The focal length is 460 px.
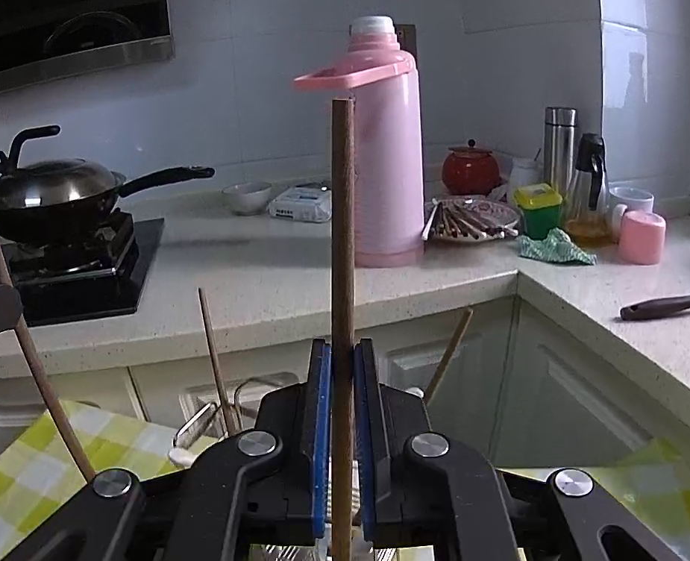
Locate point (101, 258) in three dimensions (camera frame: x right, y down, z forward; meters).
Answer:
(-0.421, -0.031, 0.716)

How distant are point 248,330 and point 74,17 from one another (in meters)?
0.75

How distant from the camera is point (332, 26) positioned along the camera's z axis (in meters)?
1.00

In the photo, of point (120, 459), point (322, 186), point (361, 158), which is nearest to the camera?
point (120, 459)

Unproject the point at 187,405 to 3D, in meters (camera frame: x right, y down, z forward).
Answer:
(-0.230, 0.187, 0.633)

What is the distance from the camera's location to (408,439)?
0.08m

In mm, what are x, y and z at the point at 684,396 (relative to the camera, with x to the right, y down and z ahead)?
(350, 129, 372)

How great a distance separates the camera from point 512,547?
0.181 feet

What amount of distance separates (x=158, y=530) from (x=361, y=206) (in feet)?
2.07

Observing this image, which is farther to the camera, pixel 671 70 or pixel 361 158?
pixel 671 70

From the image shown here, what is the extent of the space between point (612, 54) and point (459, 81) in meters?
0.53

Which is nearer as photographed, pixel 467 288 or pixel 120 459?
pixel 120 459

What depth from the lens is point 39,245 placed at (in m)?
0.69

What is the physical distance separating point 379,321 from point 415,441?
0.55 m

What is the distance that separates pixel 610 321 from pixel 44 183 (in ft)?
2.89

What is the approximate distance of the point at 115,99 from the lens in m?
0.94

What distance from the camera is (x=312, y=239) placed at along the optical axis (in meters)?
0.83

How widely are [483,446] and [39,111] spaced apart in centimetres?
125.2

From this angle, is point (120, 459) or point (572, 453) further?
point (572, 453)

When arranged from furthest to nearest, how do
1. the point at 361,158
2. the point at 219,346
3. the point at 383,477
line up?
the point at 361,158 > the point at 219,346 > the point at 383,477

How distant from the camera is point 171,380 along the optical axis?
607 millimetres

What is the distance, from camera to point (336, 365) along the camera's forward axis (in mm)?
121

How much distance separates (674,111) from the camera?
0.75m
